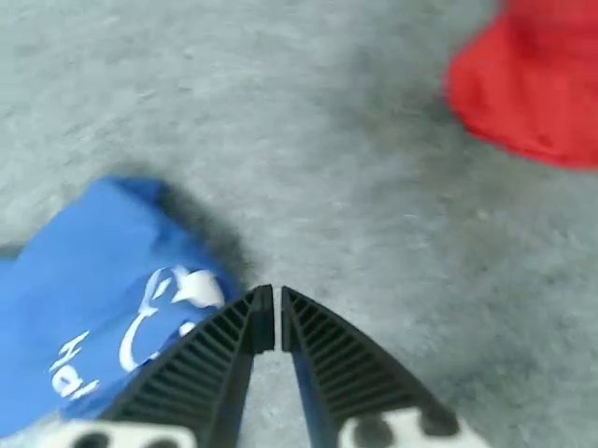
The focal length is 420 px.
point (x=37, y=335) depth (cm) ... 24
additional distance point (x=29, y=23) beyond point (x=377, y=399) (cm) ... 19
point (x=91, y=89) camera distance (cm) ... 27
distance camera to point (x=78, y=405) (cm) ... 27
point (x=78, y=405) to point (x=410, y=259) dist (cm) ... 23
